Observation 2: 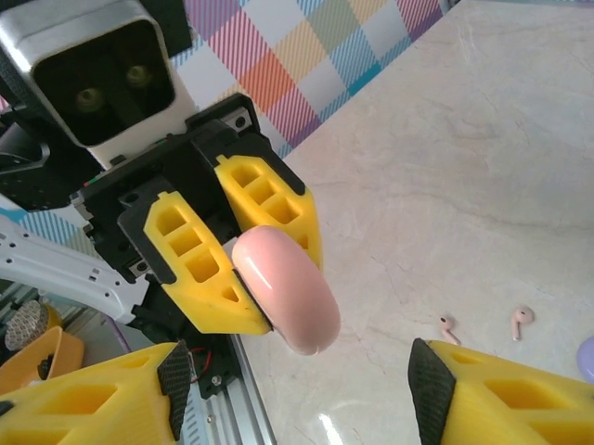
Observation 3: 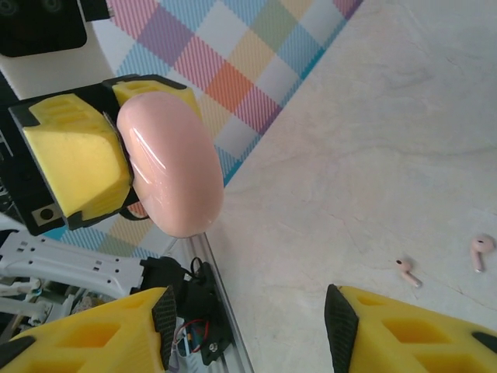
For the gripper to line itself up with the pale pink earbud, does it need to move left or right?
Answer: Right.
